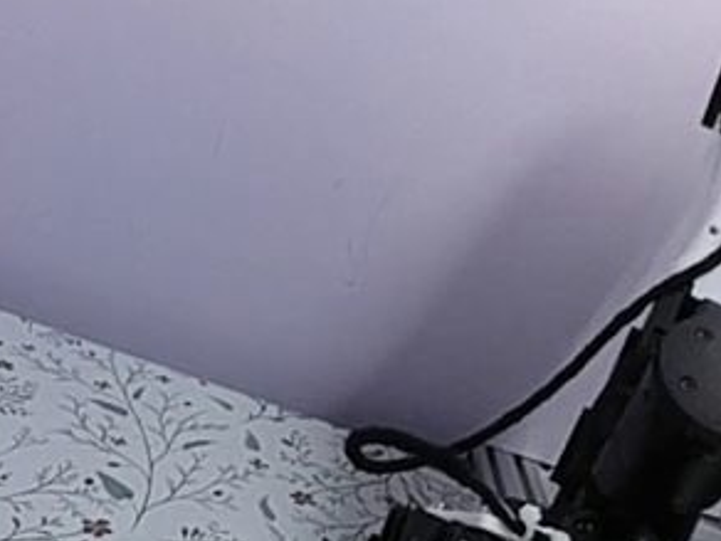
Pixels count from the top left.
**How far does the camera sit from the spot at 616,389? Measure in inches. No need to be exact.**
about 15 in

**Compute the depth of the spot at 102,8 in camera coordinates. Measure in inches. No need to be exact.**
about 27 in

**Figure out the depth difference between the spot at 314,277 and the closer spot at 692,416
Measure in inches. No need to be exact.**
about 17 in

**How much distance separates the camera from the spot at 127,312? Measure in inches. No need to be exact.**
about 29 in

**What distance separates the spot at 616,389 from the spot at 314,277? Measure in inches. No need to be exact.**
about 15 in

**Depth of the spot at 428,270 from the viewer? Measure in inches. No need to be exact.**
about 29 in

